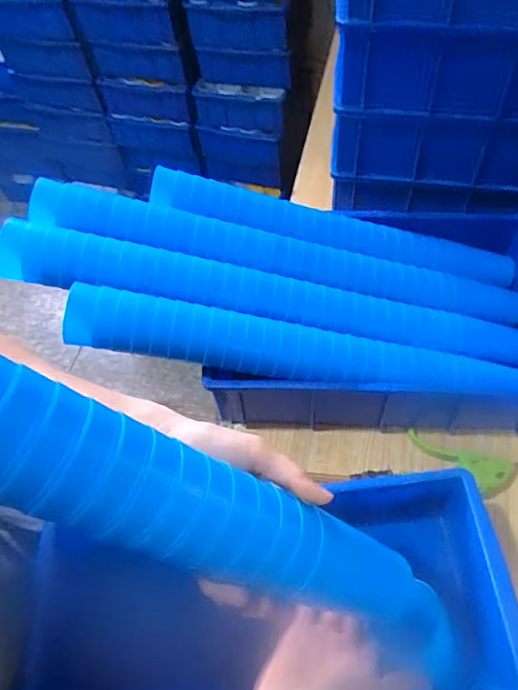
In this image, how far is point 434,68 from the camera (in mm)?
577

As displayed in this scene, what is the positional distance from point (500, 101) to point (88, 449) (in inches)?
23.72

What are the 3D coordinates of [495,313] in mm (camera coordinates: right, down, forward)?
(298, -39, 620)

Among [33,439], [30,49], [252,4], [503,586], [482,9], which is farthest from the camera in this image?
[30,49]

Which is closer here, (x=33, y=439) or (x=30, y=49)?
(x=33, y=439)

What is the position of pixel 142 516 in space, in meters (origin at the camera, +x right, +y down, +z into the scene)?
(-0.060, 0.089, 0.269)

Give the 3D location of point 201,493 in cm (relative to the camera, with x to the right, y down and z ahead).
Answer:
(-3.2, 8.4, 28.9)

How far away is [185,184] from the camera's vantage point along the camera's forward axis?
0.601m

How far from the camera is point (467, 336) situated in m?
0.590

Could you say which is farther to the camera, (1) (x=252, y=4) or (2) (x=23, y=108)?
(2) (x=23, y=108)

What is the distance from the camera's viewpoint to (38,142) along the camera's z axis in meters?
1.710

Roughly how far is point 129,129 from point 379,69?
113.1 cm

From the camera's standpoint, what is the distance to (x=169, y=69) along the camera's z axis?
4.504 ft

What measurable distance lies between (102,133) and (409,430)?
1.415 meters

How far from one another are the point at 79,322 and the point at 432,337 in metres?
0.379

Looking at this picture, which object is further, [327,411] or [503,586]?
[327,411]

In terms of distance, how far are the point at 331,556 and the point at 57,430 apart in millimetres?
186

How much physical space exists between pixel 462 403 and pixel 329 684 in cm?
31.0

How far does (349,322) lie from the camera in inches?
22.56

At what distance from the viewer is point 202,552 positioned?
284mm

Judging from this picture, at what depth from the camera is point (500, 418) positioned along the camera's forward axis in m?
0.556

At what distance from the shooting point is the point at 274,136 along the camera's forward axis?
1.472 m

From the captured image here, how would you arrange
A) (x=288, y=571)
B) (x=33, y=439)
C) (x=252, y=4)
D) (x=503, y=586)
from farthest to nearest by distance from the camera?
(x=252, y=4)
(x=503, y=586)
(x=288, y=571)
(x=33, y=439)
